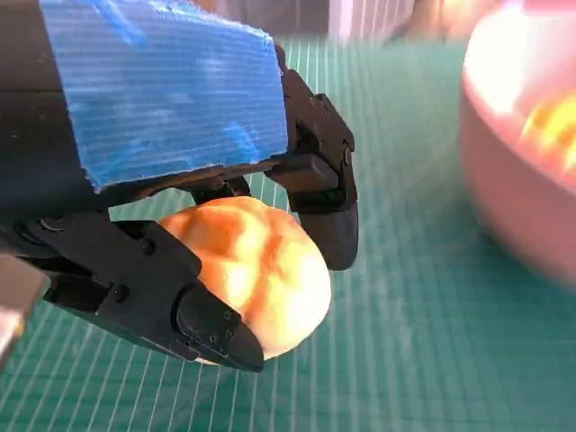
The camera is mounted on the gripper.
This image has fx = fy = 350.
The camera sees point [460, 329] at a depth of 8 inches.
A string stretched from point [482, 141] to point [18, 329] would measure 11 inches.
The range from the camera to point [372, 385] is 7 inches.
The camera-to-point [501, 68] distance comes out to 9 inches.
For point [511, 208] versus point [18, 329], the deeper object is point [18, 329].
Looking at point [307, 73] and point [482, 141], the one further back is point [307, 73].
